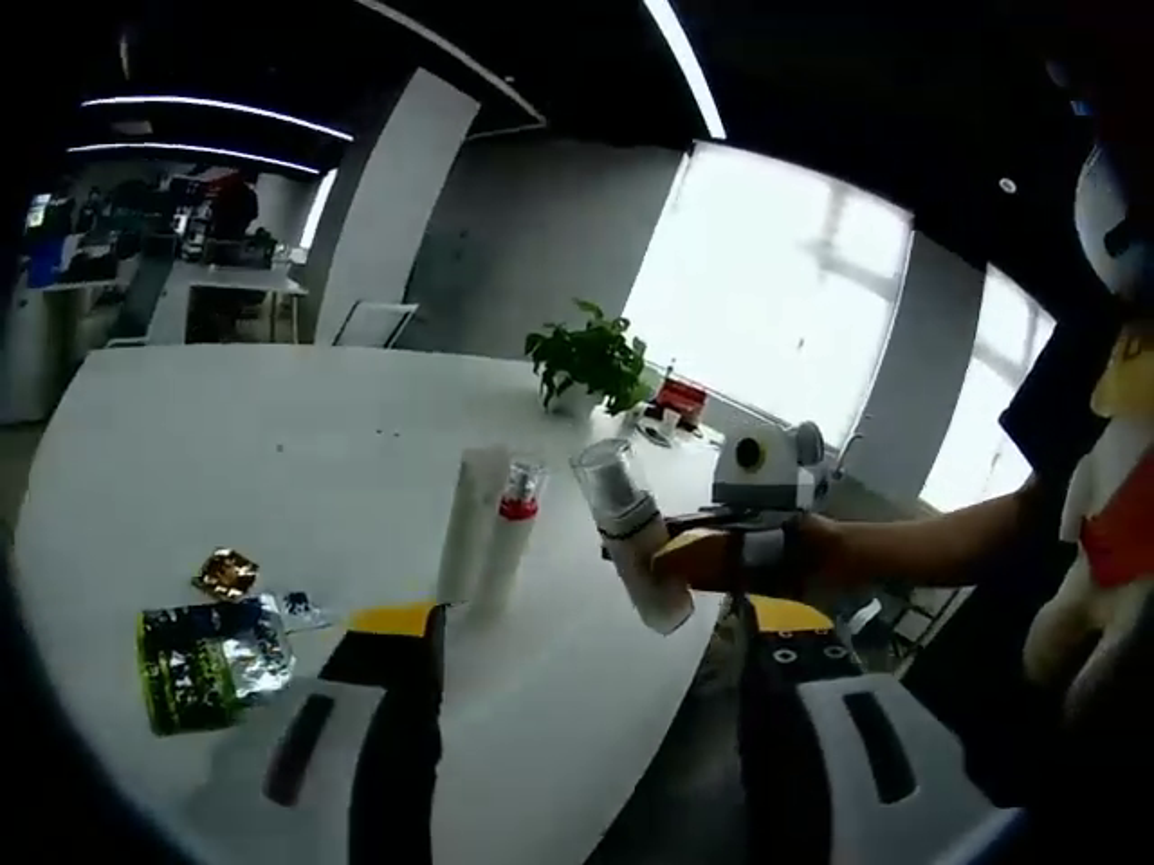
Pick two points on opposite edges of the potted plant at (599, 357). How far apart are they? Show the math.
Actual span ≈ 34.7 cm
Edges: (531, 357), (642, 357)
Span in pixels = 642 - 531 = 111 px
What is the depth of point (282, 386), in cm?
60.2
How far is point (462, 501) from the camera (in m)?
0.268
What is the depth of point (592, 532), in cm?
58.5
